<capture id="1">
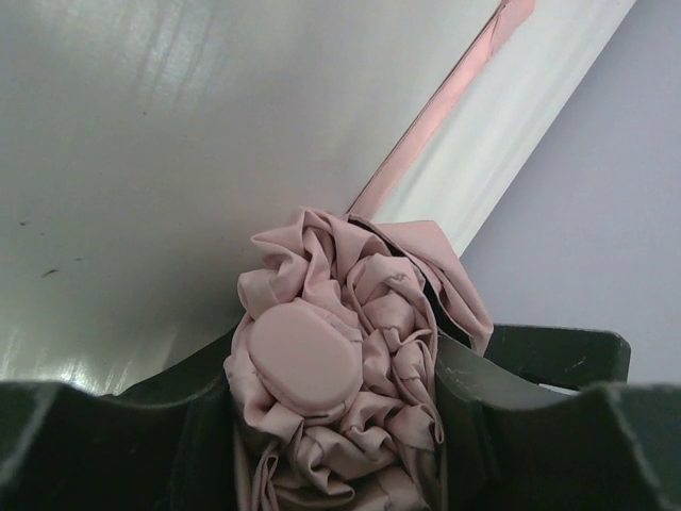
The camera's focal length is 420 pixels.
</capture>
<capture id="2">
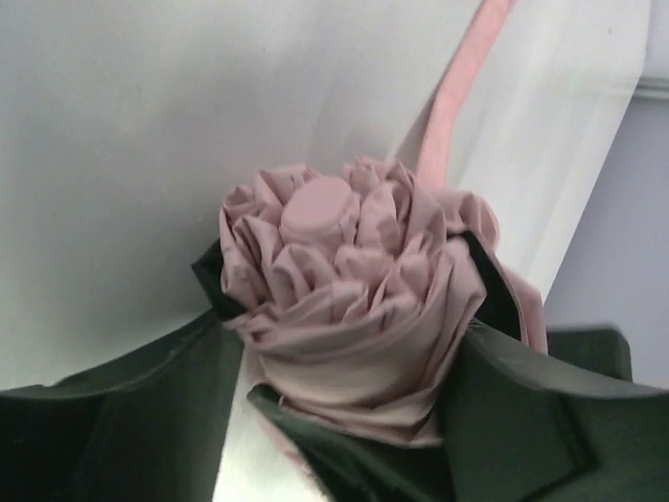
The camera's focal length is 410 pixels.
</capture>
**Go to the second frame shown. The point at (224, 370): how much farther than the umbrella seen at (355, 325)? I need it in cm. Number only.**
2.6

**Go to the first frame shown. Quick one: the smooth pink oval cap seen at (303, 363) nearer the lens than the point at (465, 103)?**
Yes

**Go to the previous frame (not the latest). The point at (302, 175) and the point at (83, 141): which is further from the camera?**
point at (302, 175)

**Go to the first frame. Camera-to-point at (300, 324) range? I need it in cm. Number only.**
8.6

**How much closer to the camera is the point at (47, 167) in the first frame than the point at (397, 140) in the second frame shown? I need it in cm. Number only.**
13.2

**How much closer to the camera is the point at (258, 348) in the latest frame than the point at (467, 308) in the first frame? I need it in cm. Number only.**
3.1

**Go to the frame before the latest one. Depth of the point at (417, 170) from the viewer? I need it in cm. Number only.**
22.2

